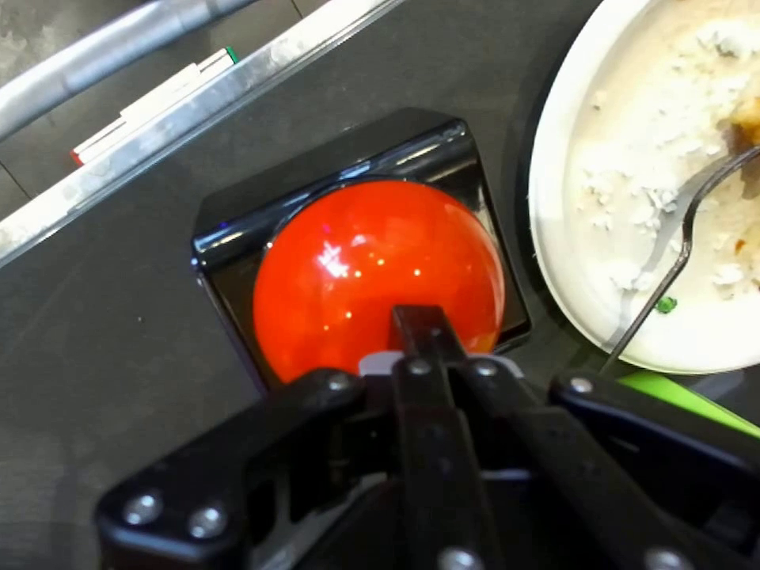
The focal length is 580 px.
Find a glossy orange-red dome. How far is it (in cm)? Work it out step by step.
Location: (385, 246)
Edges: (254, 294), (497, 255)
Size in the image = sqrt((497 - 254)^2 + (294 - 255)^2) = 246 px
True size ≈ 8.0 cm
Distance = focal length * true size / size in the image = 580 * 8.0 / 246 = 18.9 cm
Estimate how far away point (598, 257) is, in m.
0.292
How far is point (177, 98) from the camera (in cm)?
28.4
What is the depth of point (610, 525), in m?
0.075
